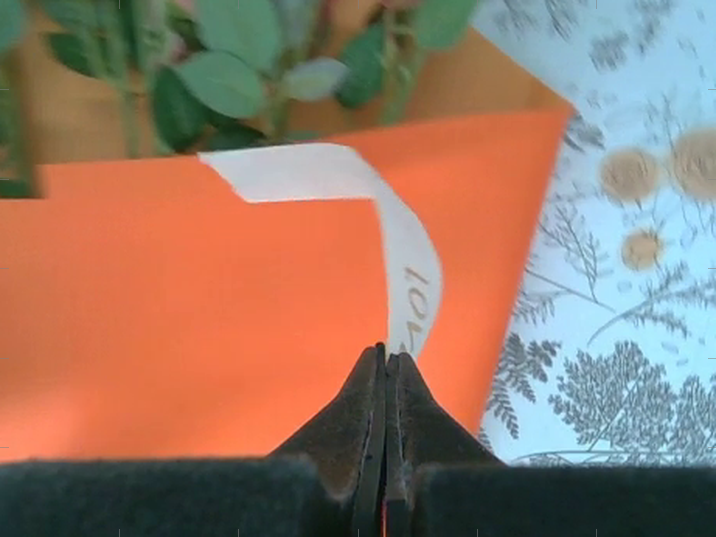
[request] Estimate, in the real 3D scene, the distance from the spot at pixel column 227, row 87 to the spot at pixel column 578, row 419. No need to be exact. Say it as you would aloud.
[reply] twenty-four centimetres
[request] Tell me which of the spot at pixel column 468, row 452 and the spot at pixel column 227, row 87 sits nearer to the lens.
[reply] the spot at pixel column 468, row 452
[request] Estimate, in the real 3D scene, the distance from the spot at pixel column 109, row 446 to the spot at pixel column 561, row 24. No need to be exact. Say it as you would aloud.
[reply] thirty-one centimetres
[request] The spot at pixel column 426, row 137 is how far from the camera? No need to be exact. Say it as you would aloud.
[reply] twenty-seven centimetres
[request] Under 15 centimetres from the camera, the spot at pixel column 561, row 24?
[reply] no
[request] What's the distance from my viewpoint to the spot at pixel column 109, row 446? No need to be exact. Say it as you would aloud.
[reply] thirty centimetres
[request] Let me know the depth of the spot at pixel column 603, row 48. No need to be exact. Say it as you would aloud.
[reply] thirty-one centimetres
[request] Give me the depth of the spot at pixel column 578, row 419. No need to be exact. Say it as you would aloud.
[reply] thirty-one centimetres
